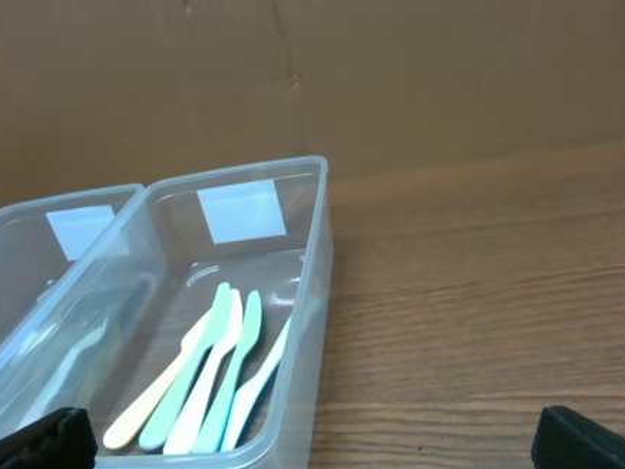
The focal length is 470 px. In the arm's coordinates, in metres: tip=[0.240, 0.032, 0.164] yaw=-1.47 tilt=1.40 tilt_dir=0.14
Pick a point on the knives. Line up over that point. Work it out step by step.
Knives: pixel (205, 375)
Going straight down, the gripper lands: below the picture
Offset right in the picture ≈ -0.120 m
Offset up in the picture ≈ 0.188 m
Picture right, in the arm's axes = (cos(yaw), sin(yaw)) = (cos(-1.47), sin(-1.47)) = (0.101, -0.995)
Picture up, in the arm's axes = (-sin(yaw), cos(yaw)) = (0.995, 0.101)
Move = offset right × picture right + offset up × picture up = -0.120 × (0.101, -0.995) + 0.188 × (0.995, 0.101) = (0.175, 0.138) m
Goal = tip + move = (0.240, 0.032) + (0.175, 0.138) = (0.415, 0.170) m
Distance to move = √(0.175² + 0.138²) = 0.223 m
Already lined up (within 0.02 m)? 0.223 ≥ 0.02, so no
